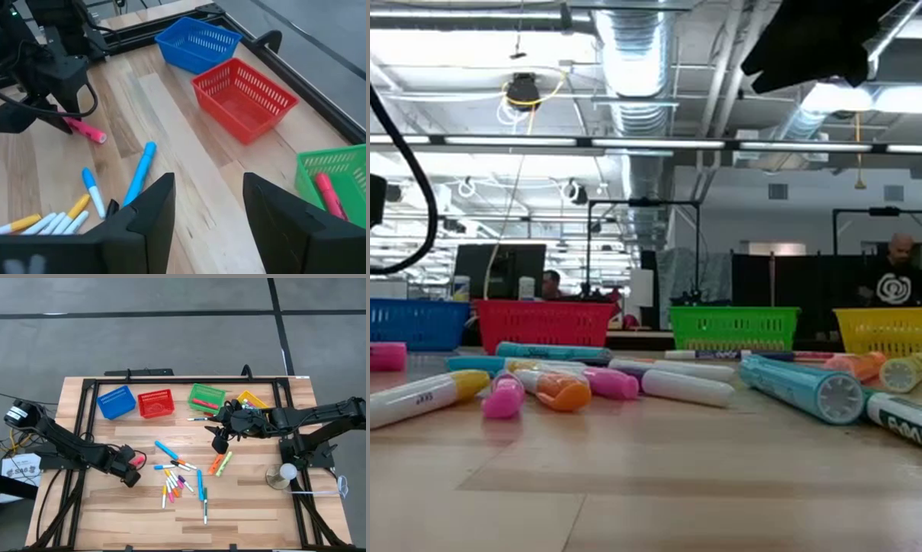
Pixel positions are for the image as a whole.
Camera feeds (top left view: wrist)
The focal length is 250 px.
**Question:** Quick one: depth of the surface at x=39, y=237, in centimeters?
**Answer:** 3.6 centimeters

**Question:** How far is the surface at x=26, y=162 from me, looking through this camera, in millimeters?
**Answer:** 411 millimeters

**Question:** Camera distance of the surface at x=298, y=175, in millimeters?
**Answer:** 344 millimeters

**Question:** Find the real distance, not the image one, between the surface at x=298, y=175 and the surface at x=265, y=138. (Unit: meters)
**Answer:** 0.096 meters

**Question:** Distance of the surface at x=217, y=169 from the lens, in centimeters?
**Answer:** 39.0 centimeters

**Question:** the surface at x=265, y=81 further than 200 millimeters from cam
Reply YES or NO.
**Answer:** YES

